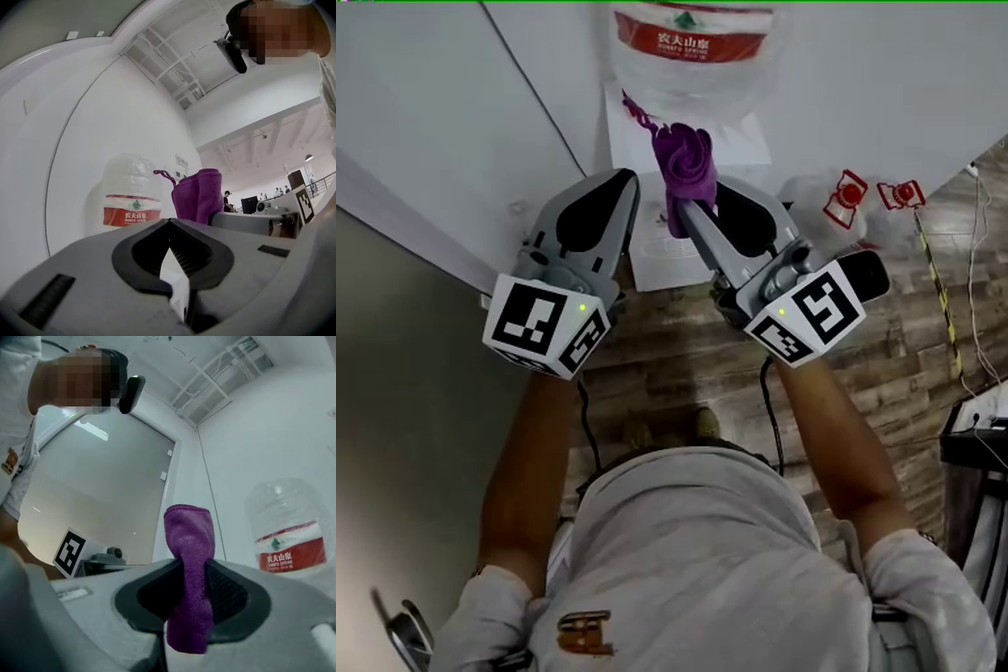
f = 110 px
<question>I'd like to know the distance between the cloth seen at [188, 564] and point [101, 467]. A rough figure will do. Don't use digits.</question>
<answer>seven hundred eighty-one millimetres</answer>
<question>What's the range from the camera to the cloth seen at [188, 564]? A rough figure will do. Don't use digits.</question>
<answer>ninety-eight millimetres</answer>
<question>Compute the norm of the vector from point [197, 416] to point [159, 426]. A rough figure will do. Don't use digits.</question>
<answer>one thousand twenty millimetres</answer>
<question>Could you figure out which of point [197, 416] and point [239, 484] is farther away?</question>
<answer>point [197, 416]</answer>
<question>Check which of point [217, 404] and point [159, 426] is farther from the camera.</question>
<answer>point [217, 404]</answer>
